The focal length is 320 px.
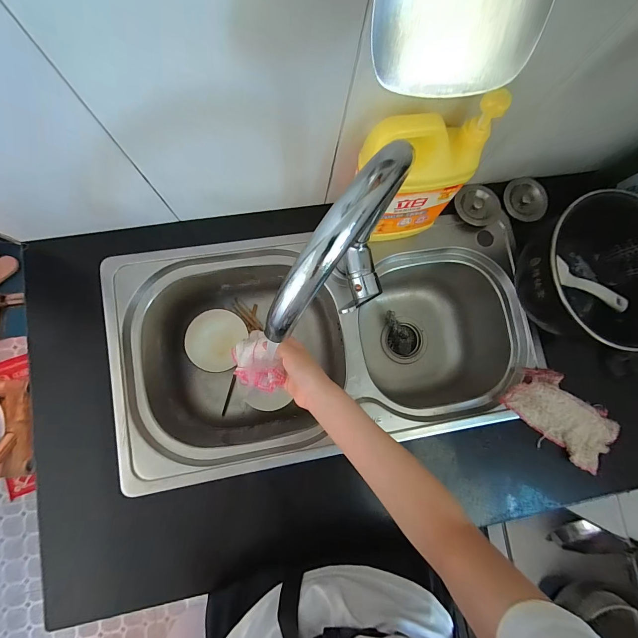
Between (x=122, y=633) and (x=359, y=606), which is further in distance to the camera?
(x=122, y=633)

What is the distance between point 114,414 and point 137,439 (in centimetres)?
5.3

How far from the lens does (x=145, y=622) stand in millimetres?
1121

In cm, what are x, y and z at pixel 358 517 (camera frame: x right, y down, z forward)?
(6.4, 32.6, 52.1)

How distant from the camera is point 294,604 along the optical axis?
356 mm

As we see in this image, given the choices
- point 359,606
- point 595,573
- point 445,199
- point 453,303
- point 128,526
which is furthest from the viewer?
point 595,573

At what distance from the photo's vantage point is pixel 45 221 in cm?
50.1

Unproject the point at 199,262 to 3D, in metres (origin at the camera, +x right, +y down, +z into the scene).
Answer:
(-0.209, -0.099, 0.553)

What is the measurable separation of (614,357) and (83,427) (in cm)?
91.7

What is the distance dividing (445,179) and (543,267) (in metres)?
0.20

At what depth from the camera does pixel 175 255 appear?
539mm

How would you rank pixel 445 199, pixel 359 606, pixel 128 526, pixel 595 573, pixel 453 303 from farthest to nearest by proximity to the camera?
pixel 595 573
pixel 453 303
pixel 128 526
pixel 445 199
pixel 359 606

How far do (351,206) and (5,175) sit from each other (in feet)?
1.73

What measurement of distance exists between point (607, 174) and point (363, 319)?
50.8cm

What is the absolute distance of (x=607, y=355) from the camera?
57.2 centimetres

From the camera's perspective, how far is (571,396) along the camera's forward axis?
525mm

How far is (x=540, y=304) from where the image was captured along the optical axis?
494 mm

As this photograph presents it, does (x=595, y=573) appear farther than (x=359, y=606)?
Yes

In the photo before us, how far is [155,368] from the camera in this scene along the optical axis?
56.7cm

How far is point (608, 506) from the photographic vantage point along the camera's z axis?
0.74 meters

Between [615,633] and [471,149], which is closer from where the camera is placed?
[471,149]

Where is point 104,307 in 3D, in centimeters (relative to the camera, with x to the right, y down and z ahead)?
(-34.1, -1.8, 50.2)

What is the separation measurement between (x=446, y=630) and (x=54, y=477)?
1.877 ft
